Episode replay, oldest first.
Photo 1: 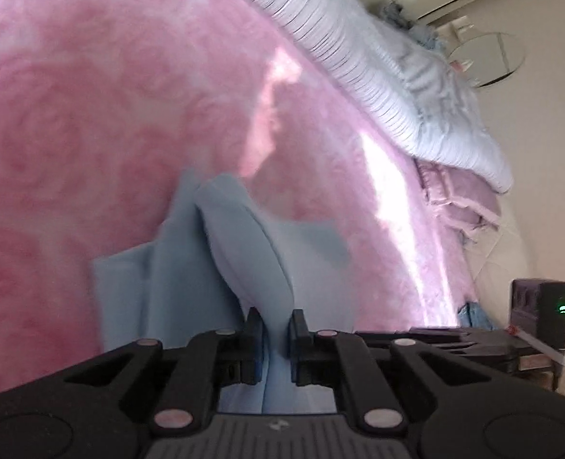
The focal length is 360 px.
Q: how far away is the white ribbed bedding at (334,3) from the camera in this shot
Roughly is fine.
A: 59 centimeters
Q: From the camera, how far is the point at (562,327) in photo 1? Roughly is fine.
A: 22 centimeters
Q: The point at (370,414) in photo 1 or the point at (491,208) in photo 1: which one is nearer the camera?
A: The point at (370,414) in photo 1
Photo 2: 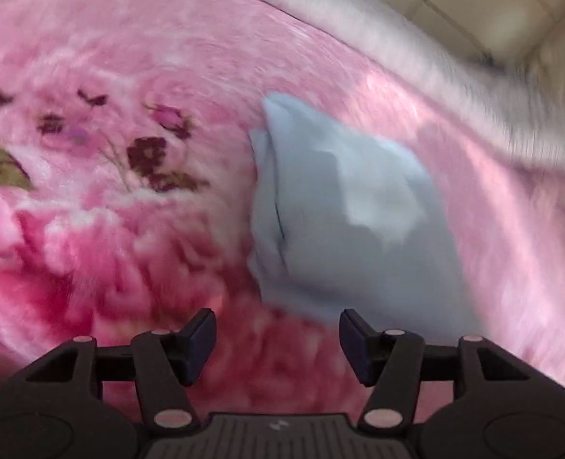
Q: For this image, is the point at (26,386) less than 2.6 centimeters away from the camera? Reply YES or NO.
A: NO
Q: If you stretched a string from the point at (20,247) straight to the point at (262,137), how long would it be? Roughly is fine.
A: 24 centimeters
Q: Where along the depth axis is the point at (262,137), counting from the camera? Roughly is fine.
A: 33 centimeters
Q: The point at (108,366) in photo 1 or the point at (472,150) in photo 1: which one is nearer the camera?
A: The point at (108,366) in photo 1
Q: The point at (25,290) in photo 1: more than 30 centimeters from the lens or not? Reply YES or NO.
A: NO
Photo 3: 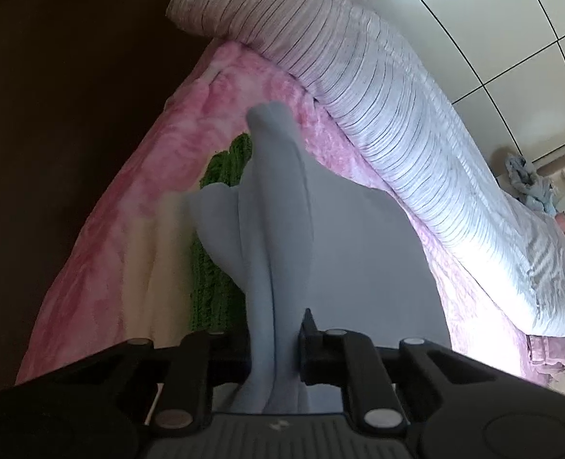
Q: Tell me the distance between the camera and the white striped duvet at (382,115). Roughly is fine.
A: 58 centimeters
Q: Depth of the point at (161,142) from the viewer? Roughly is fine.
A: 34 centimeters
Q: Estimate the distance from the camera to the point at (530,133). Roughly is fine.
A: 195 centimeters
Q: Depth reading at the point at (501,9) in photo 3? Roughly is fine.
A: 141 centimeters
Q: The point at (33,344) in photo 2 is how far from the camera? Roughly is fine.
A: 14 centimeters
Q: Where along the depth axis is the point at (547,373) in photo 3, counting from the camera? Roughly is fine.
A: 125 centimeters
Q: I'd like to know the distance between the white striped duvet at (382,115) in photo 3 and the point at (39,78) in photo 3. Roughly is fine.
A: 89 centimeters
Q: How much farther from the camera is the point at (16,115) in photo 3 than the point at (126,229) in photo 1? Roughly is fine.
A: 47 centimeters
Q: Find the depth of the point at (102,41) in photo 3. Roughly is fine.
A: 94 centimeters
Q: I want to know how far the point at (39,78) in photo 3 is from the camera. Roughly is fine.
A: 75 centimeters
